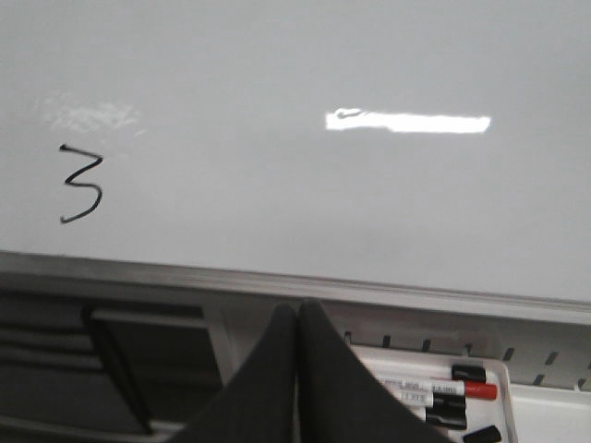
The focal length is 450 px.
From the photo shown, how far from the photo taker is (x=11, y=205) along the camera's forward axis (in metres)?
0.402

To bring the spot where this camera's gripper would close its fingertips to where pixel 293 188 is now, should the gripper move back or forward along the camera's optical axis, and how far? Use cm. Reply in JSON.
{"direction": "forward", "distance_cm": 24.4}

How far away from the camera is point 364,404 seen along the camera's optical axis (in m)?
0.070

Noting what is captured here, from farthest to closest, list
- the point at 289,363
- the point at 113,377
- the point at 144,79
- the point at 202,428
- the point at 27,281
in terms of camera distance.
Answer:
1. the point at 113,377
2. the point at 27,281
3. the point at 144,79
4. the point at 289,363
5. the point at 202,428

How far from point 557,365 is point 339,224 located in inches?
11.33

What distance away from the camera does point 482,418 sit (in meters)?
0.439

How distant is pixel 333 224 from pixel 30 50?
11.24 inches

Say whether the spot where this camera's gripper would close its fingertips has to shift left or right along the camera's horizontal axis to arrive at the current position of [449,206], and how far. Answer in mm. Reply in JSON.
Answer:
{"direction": "right", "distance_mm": 114}

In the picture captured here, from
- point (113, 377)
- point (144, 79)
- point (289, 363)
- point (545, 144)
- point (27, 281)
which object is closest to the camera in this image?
point (289, 363)

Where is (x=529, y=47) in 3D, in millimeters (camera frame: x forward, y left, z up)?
(318, -160, 115)

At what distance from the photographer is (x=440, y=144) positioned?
339 millimetres

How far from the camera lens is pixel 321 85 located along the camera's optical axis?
343 mm

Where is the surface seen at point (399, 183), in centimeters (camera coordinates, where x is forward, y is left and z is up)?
(34.9, -7.7, 2.2)

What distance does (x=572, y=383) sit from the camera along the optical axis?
18.77 inches

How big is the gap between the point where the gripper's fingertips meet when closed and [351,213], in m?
0.246

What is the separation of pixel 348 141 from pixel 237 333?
0.844ft

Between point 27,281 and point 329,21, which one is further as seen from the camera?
point 27,281

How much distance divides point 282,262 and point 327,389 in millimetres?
300

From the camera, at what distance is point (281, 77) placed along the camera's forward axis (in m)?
0.346

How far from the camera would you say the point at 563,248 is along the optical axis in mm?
342

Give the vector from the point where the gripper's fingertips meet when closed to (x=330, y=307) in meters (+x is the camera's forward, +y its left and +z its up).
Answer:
(0.266, -0.025, -0.049)

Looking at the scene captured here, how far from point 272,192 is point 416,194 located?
0.113 m

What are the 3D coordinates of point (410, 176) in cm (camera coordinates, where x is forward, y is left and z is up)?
(34.7, -8.5, 2.7)

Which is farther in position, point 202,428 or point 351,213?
point 351,213

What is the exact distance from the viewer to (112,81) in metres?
0.367

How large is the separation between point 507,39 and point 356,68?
105 mm
